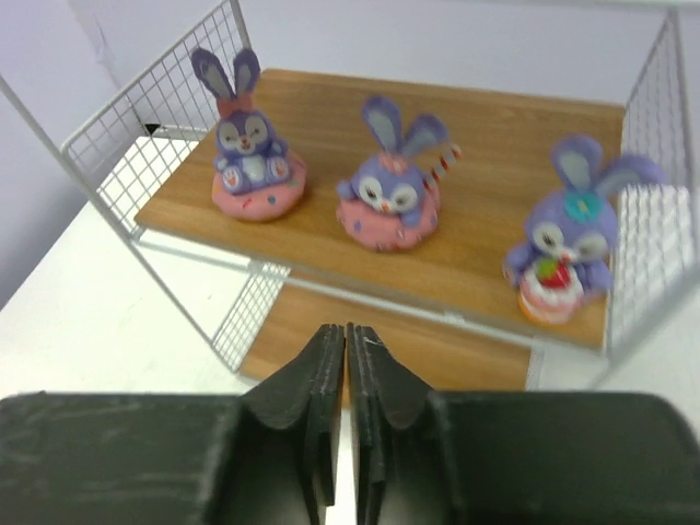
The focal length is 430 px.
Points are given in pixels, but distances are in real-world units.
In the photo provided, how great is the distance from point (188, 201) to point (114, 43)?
1.761 ft

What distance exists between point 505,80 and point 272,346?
436 mm

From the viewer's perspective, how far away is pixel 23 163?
0.608m

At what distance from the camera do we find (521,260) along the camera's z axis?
203 millimetres

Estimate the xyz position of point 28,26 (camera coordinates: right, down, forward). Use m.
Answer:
(-0.434, -0.320, 0.581)

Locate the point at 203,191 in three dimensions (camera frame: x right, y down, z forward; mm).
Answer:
(-98, -47, 293)

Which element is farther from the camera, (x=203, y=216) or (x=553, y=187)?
(x=203, y=216)

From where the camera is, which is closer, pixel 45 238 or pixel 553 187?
pixel 553 187

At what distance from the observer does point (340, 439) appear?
42.1cm

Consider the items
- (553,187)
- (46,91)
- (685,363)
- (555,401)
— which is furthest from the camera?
(46,91)

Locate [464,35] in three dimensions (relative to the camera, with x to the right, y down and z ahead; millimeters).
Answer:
(141, -273, 516)

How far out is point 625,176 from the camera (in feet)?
0.530

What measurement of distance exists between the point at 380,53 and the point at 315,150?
0.333 meters

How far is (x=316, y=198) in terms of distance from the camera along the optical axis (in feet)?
0.902

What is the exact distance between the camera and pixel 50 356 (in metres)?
0.519

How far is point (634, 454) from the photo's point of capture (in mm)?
30

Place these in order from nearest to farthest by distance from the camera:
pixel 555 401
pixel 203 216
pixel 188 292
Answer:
1. pixel 555 401
2. pixel 203 216
3. pixel 188 292

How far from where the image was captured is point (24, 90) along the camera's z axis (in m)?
0.591

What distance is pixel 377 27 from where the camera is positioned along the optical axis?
0.541m

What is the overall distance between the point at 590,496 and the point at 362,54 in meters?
0.619

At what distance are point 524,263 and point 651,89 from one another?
0.508ft

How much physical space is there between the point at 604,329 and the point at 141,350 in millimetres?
486

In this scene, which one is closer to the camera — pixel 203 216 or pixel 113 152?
pixel 203 216
